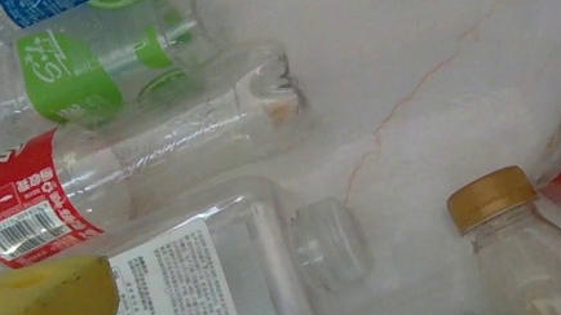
For an arm entering from the right edge of the camera's view, which of the gold-capped bottle at (x=515, y=262) or the red-labelled bottle at (x=31, y=205) is first in line?
The gold-capped bottle
Would a right-to-left scan of this photo reach the red-labelled bottle at (x=31, y=205) before the gold-capped bottle at (x=515, y=262)?
No
If the picture were mirrored top-to-bottom, would the green-labelled bottle at (x=76, y=70) then sit nearer the bottom edge than the red-labelled bottle at (x=31, y=205)?
Yes
